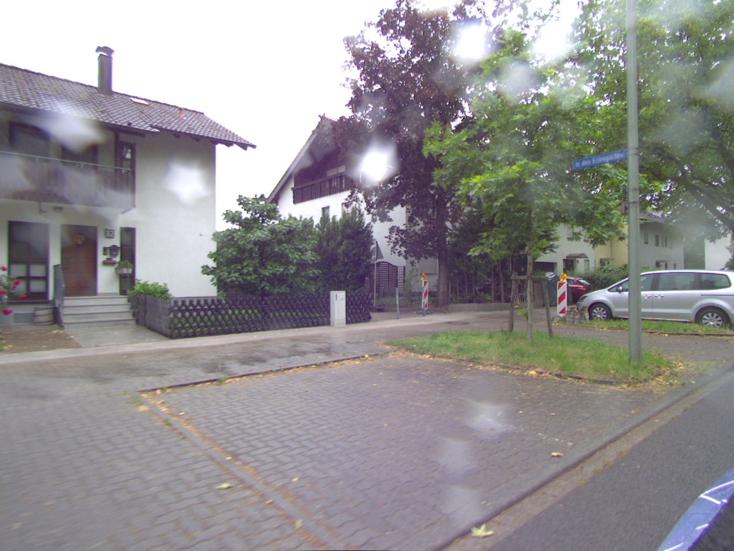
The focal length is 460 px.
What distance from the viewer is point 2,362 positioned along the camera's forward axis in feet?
24.0

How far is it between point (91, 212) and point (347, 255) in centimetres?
1081

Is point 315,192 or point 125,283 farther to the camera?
point 315,192

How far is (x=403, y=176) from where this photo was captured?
714 inches

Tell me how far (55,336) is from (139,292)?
318cm

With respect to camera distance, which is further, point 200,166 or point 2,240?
point 200,166

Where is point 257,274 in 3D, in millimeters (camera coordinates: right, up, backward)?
(-3048, 26, -12553)

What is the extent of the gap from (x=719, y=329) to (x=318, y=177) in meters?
23.7

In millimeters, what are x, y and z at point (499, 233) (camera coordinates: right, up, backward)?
(2568, 787, -8945)

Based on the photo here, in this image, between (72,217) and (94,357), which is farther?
(72,217)

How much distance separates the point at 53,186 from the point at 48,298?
3228mm

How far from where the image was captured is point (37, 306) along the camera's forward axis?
12.3 metres

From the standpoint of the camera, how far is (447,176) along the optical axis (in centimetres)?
910

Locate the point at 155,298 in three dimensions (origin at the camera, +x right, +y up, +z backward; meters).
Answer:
(-6.28, -0.65, -13.30)

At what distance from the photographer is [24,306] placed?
40.9 feet

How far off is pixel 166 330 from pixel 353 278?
11253 millimetres

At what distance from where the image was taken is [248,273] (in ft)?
44.7

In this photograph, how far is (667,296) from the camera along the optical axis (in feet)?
44.8

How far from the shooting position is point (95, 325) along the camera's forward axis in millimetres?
11775

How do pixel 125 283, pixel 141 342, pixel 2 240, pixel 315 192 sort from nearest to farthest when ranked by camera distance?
pixel 141 342 → pixel 2 240 → pixel 125 283 → pixel 315 192

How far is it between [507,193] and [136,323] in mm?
10891

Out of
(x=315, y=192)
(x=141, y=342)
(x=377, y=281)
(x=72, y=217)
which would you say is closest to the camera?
(x=141, y=342)

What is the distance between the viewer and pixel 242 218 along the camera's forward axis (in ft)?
42.7
